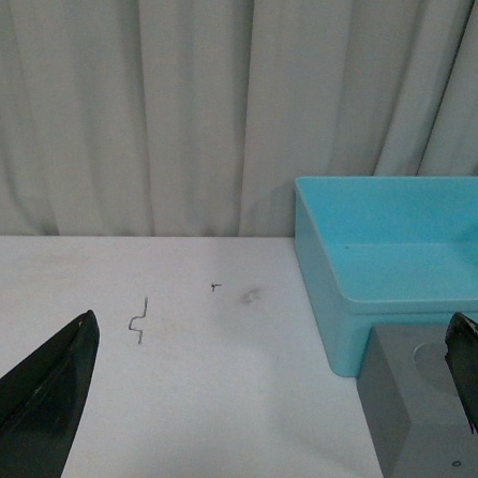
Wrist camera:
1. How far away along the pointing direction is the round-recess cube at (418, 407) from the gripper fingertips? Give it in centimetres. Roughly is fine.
11 centimetres forward.
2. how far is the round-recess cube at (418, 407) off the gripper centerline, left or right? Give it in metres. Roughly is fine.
0.12 metres to the right.
